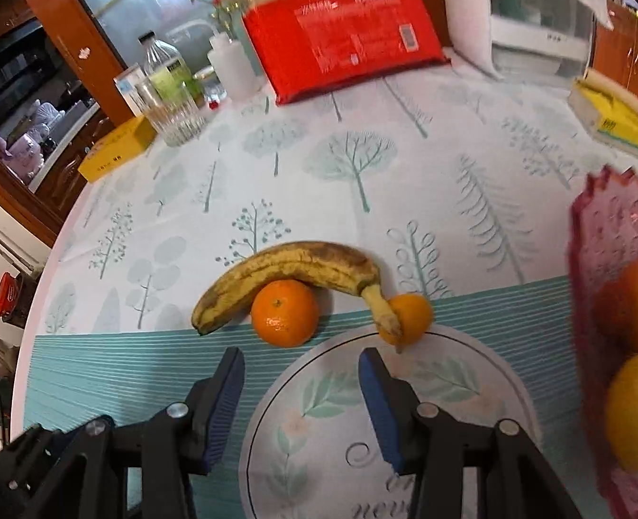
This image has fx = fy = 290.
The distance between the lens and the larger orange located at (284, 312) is 6.9 in.
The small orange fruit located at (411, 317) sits 6.3 in from the camera.
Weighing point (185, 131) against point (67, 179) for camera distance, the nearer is point (185, 131).
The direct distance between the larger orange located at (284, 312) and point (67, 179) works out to 58.3 in.
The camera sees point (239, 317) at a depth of 8.5 in.
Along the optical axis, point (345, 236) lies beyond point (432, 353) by 2.5 in.
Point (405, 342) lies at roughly 6.4 in from the camera.
